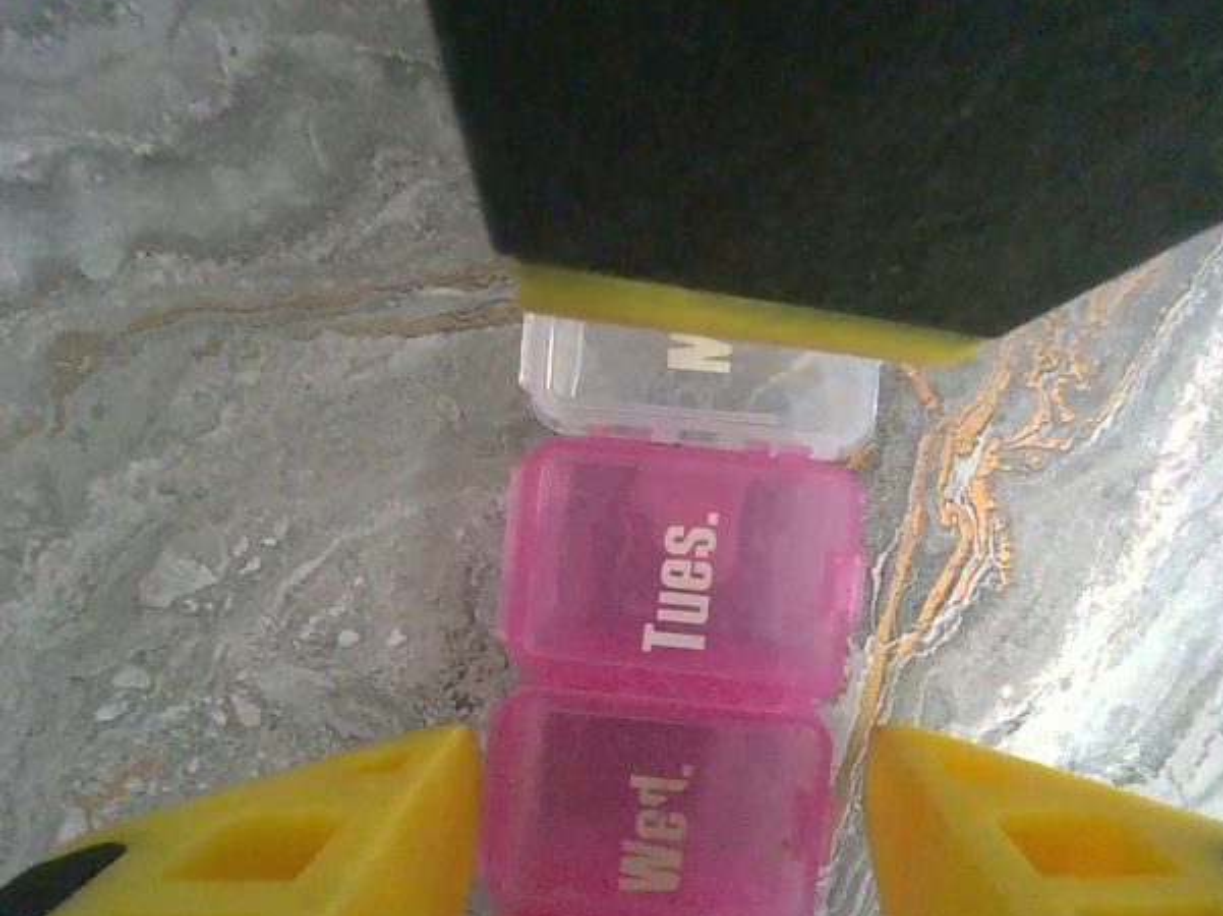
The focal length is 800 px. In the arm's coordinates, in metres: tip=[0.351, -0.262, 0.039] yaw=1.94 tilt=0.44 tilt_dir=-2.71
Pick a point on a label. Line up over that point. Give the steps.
Label: pixel (648, 862)
Where the gripper would land: (672, 772)
Error right in the picture ≈ -0.003 m
Error up in the picture ≈ -0.010 m
Picture right, in the arm's axes = (cos(yaw), sin(yaw)) = (cos(1.94), sin(1.94)) = (-0.361, 0.933)
Picture up, in the arm's axes = (-sin(yaw), cos(yaw)) = (-0.933, -0.361)
Move = error right × picture right + error up × picture up = -0.003 × (-0.361, 0.933) + (-0.010) × (-0.933, -0.361) = (0.010, 0.001) m
New position = tip + move = (0.351, -0.262) + (0.010, 0.001) = (0.361, -0.261) m
Distance to move = √(0.010² + 0.001²) = 0.010 m
Lined up before the move (within 0.02 m)? 0.010 < 0.02, so yes
